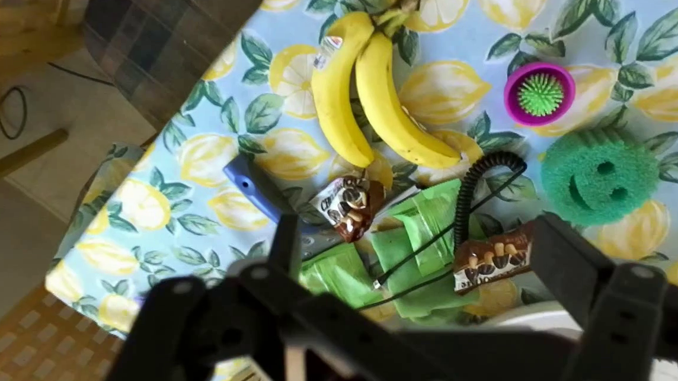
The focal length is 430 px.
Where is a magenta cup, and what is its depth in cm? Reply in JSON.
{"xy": [531, 69], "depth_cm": 38.4}
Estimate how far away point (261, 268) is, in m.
0.117
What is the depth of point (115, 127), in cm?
155.9
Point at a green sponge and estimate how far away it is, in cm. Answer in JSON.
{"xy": [600, 170], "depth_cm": 41.6}
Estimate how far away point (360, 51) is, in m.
0.414
